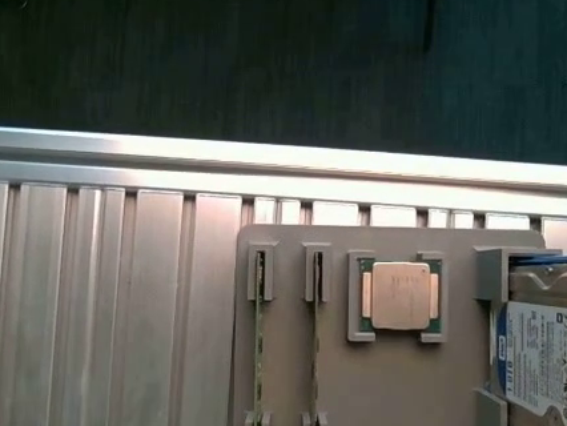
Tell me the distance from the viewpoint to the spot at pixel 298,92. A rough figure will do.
1.24 m
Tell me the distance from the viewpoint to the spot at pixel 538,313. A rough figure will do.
0.27 m
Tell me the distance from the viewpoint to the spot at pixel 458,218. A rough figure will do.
0.36 m
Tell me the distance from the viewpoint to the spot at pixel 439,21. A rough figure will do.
1.28 m
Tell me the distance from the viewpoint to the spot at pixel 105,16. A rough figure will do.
1.25 m
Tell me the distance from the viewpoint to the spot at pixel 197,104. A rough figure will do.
1.23 m
